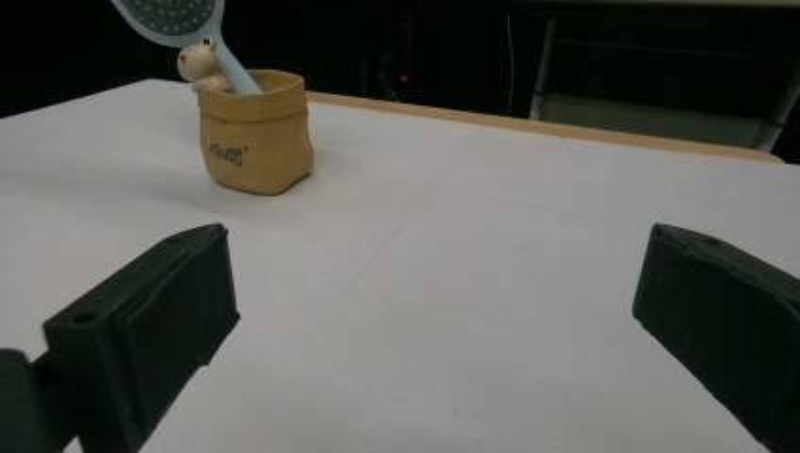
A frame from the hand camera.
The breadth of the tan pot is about 7.7 cm.
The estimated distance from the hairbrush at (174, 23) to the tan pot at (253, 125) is 9.1 cm.
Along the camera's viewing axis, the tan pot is 28.0 cm out.
